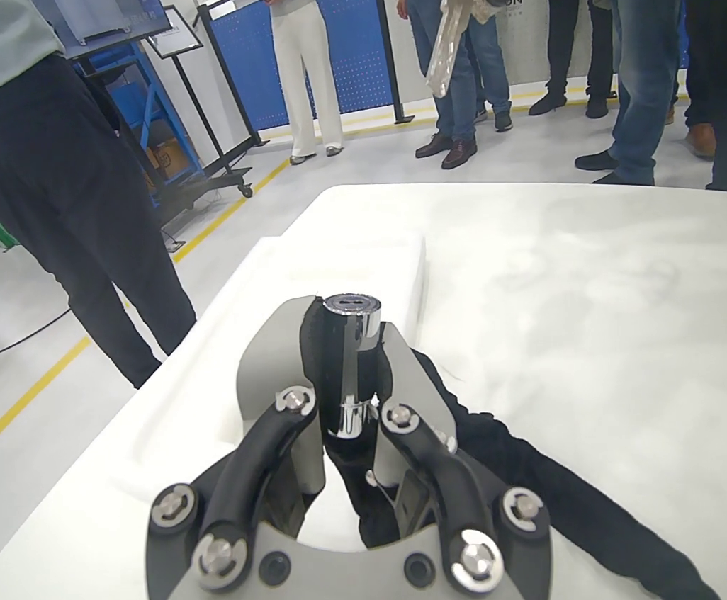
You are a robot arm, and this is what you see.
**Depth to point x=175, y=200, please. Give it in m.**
2.40 metres.

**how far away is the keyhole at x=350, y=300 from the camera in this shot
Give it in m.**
0.11 metres.

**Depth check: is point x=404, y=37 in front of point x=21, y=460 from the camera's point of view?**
No.

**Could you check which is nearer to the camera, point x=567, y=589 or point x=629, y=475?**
Point x=567, y=589.

